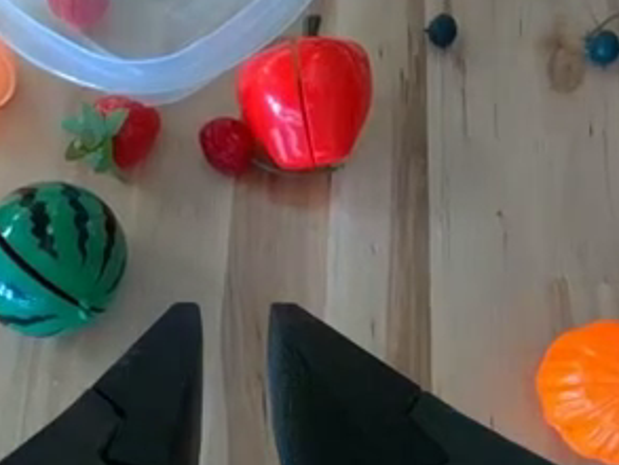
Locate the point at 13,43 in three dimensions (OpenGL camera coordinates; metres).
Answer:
(-0.151, 0.097, -0.329)

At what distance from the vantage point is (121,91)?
1.061 feet

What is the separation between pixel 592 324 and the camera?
0.307 m

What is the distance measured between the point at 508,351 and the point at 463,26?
0.161 meters

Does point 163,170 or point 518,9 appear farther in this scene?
point 518,9

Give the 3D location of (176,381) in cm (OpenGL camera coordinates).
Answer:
(-1.5, -1.7, -7.6)

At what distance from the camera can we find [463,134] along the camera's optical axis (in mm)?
334

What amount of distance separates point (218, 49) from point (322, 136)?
86mm

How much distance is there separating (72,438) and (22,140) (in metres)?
0.285

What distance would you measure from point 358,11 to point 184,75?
3.72 inches

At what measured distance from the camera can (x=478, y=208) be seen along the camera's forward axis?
321mm

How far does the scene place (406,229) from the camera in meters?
0.314

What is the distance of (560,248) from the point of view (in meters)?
0.318

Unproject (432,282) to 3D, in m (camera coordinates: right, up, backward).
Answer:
(0.050, -0.021, -0.307)

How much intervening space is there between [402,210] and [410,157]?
0.088 feet

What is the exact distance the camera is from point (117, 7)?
34.4 centimetres

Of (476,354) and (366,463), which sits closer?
(366,463)

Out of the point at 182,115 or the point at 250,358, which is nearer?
the point at 250,358

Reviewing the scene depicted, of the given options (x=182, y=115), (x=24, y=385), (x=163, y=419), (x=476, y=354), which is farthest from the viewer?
(x=182, y=115)

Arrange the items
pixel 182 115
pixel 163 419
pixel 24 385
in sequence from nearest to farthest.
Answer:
pixel 163 419, pixel 24 385, pixel 182 115

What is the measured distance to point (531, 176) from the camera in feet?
1.078

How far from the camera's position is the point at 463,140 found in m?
0.332

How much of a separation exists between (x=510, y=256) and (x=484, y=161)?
0.150ft
